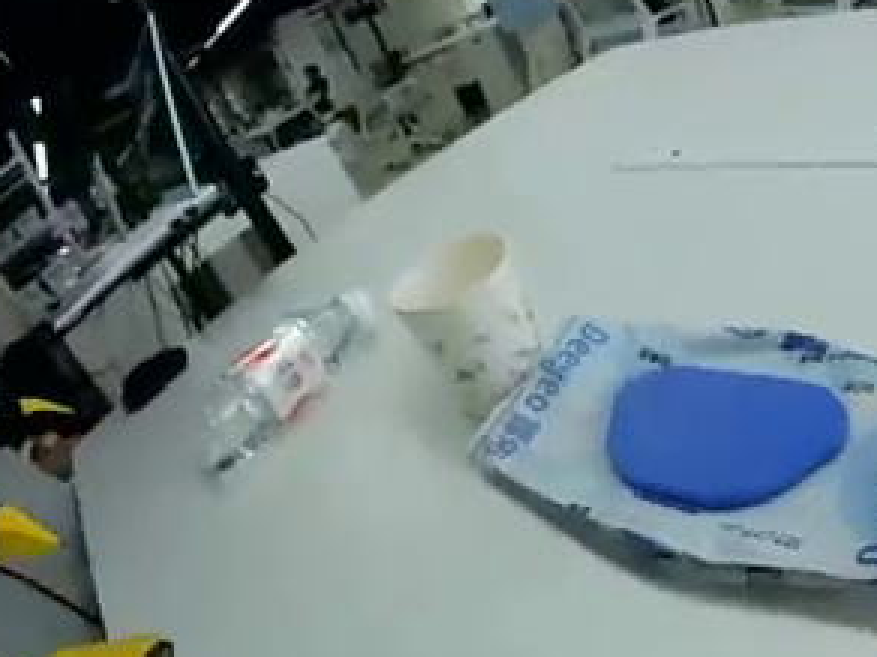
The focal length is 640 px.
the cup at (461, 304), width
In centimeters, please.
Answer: That'd be about 5.3 cm.
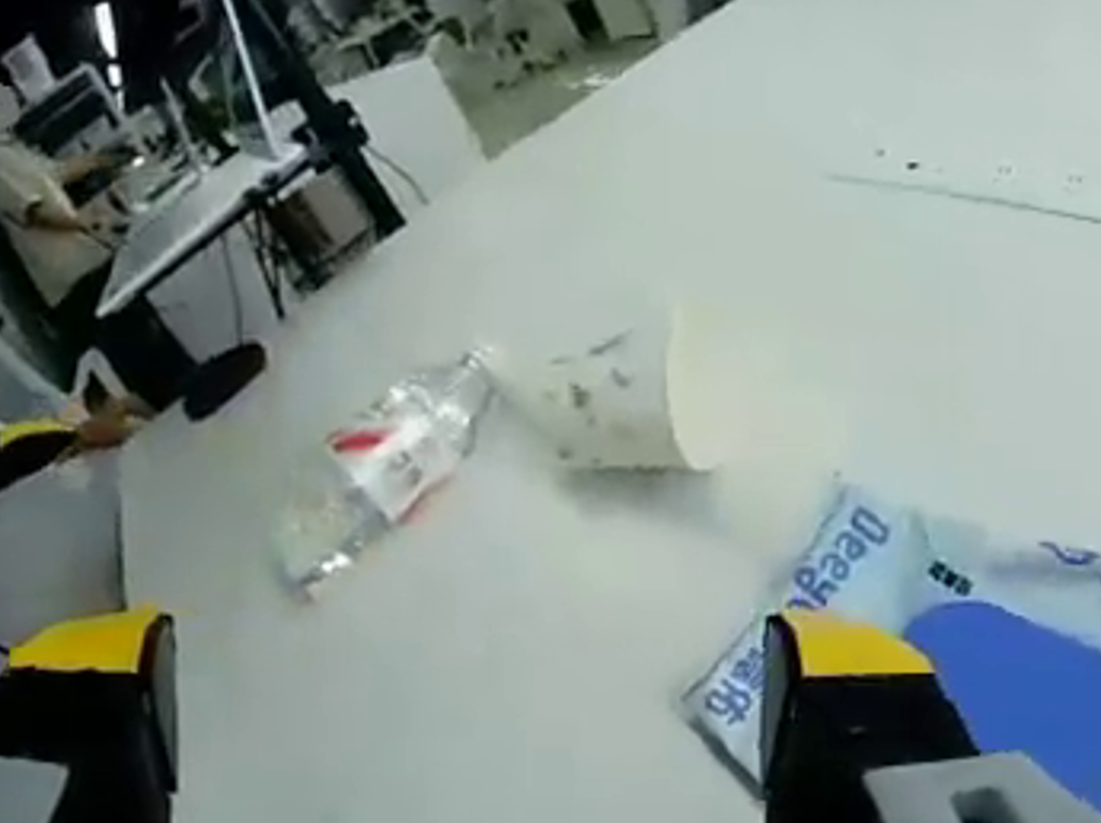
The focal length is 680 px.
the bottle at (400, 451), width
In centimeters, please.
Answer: That'd be about 5.7 cm.
